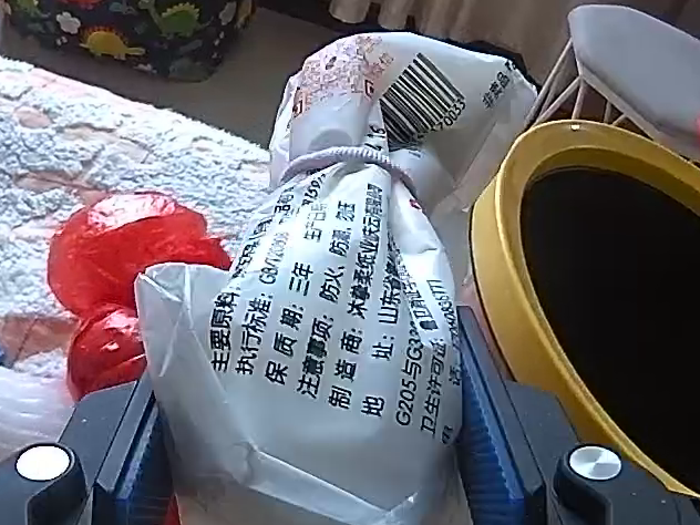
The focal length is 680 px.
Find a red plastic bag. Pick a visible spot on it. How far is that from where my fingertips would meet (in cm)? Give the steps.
Where the fingertips would meet: at (308, 352), depth ~ 13.1 cm
Red plastic bag: at (111, 240), depth ~ 20.9 cm
Ahead = object depth - fingertip depth = 20.9 - 13.1 = 7.8 cm
Right of the fingertips ~ -6.2 cm
Down from the fingertips ~ -1.4 cm
Straight-line distance = sqrt(ahead**2 + right**2 + down**2) = sqrt(7.8**2 + (-6.2)**2 + (-1.4)**2) = 10.1 cm
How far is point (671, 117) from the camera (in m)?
0.683
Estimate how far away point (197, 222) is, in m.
0.233
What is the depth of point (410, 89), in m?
0.149
